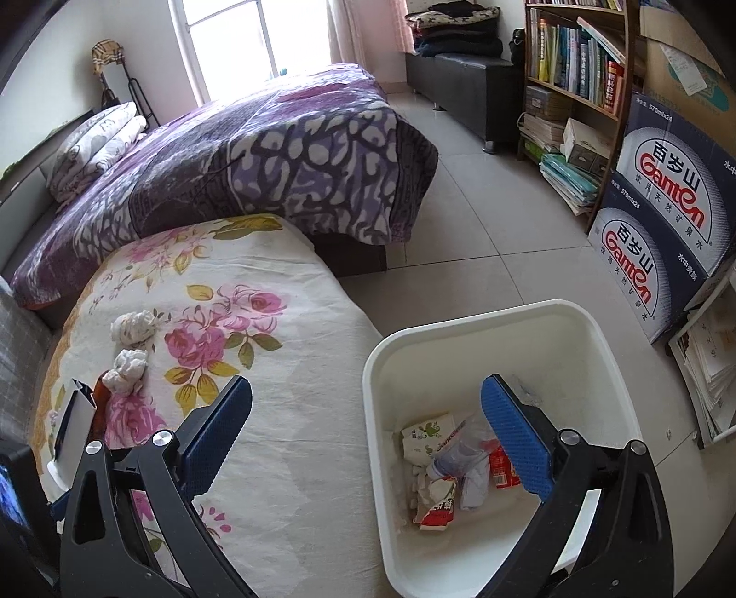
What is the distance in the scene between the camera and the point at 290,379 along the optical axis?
222 millimetres

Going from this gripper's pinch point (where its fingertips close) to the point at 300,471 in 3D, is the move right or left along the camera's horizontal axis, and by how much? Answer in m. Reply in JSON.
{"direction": "left", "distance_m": 0.050}

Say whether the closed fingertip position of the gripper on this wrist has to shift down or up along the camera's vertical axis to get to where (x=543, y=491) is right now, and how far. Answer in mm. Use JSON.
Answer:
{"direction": "down", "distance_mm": 17}

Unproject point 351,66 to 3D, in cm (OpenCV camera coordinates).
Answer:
(-8.5, -118.4, 107.0)

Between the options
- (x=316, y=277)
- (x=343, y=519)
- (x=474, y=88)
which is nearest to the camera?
(x=343, y=519)

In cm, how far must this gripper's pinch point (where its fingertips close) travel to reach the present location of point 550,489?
9.2

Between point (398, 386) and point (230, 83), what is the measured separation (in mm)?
2762

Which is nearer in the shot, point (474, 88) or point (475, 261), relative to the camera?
point (475, 261)

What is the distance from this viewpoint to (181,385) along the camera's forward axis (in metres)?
0.227

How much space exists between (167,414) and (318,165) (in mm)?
388

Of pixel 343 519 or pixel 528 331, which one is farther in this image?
pixel 528 331

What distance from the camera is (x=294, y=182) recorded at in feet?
1.352

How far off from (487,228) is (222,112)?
877 millimetres

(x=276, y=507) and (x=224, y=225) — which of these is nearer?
(x=276, y=507)

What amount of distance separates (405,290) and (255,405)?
442mm

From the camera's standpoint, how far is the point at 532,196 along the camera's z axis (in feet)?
2.547

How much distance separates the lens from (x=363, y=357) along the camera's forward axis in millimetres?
233

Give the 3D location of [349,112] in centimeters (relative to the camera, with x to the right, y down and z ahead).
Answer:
(-3.0, -30.3, 38.5)

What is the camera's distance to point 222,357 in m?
0.241

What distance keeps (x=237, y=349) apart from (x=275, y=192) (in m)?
0.282

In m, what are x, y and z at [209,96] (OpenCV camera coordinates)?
(-1.412, -1.827, 1.742)

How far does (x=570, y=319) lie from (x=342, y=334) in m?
0.221

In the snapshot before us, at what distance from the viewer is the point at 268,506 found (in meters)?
0.159

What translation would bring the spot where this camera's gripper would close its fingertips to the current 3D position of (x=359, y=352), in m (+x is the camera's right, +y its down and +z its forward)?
(-0.009, 0.006, 0.106)

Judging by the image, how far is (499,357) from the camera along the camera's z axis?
26.9 centimetres

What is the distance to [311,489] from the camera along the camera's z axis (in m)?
0.167

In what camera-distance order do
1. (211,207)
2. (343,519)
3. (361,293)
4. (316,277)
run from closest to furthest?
(343,519) < (316,277) < (211,207) < (361,293)
